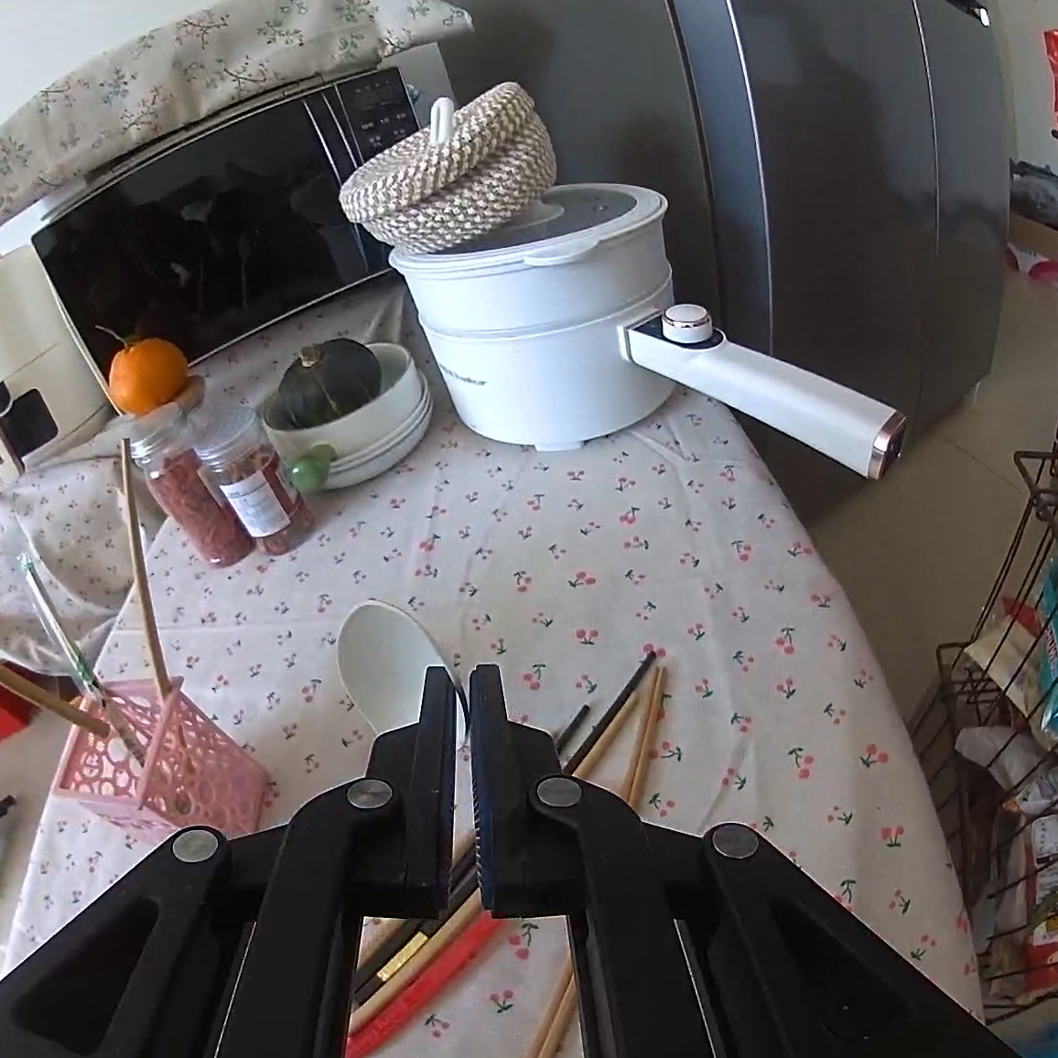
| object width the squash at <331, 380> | 9.9 cm. |
